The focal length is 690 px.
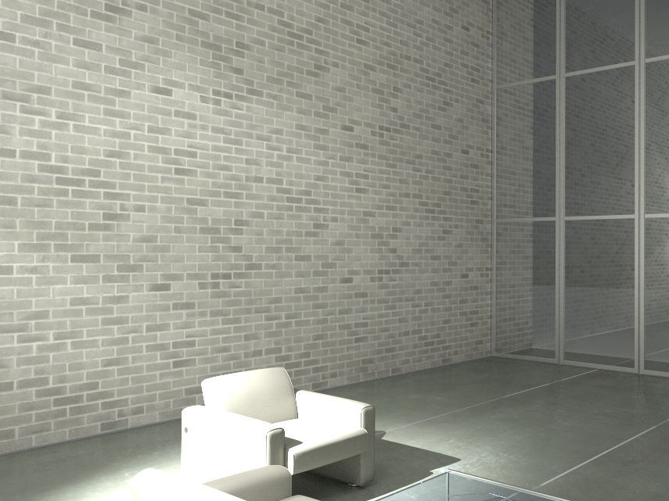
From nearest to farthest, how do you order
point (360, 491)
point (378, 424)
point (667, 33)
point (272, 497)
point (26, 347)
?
point (272, 497) → point (360, 491) → point (26, 347) → point (378, 424) → point (667, 33)

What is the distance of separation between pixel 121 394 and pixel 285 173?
9.02 feet

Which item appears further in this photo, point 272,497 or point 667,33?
point 667,33

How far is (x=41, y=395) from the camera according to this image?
215 inches

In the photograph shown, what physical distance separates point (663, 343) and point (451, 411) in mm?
3527

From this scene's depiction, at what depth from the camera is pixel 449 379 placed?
27.4 ft

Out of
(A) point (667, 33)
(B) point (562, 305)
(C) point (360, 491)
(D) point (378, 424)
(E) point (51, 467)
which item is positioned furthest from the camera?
(B) point (562, 305)

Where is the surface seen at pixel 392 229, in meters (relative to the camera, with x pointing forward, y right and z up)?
(8.56, 0.72, 0.26)

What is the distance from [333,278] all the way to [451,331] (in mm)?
2465

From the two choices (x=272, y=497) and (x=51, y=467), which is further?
(x=51, y=467)

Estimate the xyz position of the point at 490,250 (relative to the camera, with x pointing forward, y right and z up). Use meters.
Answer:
(10.22, 2.32, 0.00)

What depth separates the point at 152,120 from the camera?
6.16 meters

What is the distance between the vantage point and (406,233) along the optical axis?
8762 millimetres

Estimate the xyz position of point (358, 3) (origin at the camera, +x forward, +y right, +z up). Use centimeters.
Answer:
(810, 29, 290)

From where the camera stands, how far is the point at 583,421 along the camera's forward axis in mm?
6248

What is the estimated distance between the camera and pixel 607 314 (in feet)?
29.6

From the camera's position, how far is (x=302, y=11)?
293 inches

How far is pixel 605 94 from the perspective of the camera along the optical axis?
9048 mm

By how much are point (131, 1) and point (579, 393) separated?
596cm

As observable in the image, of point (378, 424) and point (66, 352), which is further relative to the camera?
point (378, 424)

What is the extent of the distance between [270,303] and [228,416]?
9.89ft

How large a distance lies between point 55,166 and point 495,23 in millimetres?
7074

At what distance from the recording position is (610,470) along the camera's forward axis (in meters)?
4.83
